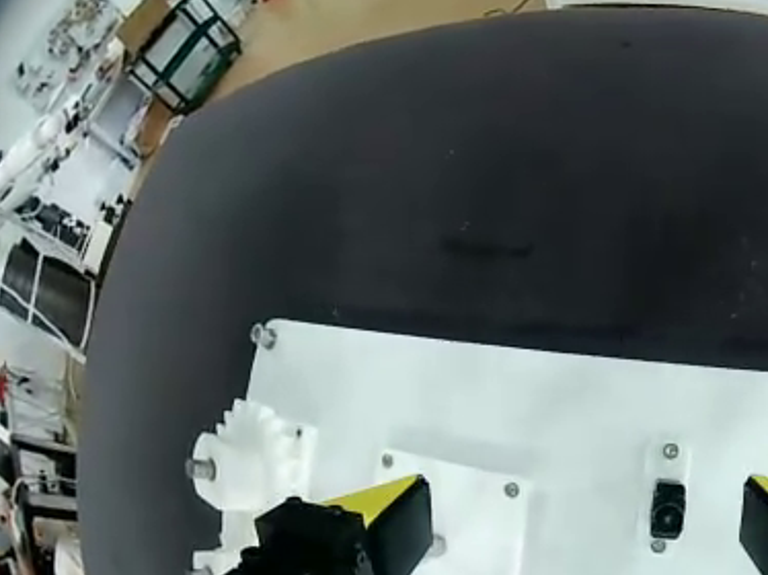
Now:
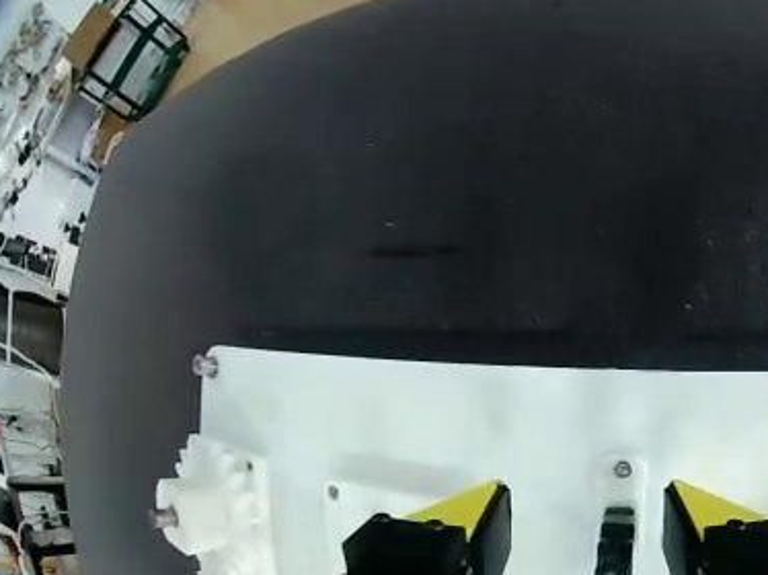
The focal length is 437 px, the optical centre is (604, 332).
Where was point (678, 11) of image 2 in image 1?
[730, 58]
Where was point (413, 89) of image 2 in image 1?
[489, 105]
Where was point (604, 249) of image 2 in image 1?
[661, 261]
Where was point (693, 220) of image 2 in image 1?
[739, 242]
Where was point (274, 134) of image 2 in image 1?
[346, 131]
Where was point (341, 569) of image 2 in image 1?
hidden
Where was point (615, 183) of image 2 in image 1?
[672, 205]
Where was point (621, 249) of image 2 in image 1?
[675, 262]
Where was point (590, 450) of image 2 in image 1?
[640, 434]
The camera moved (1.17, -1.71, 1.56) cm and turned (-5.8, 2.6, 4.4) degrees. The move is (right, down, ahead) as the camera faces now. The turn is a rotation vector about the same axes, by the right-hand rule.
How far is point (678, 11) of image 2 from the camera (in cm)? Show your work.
Match in image 1: (730, 58)
Lens distortion: too large to triangulate
Estimated depth: about 16.5 cm
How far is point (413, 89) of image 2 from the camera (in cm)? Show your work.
Match in image 1: (489, 105)
Lens distortion: too large to triangulate
Estimated depth: about 16.6 cm
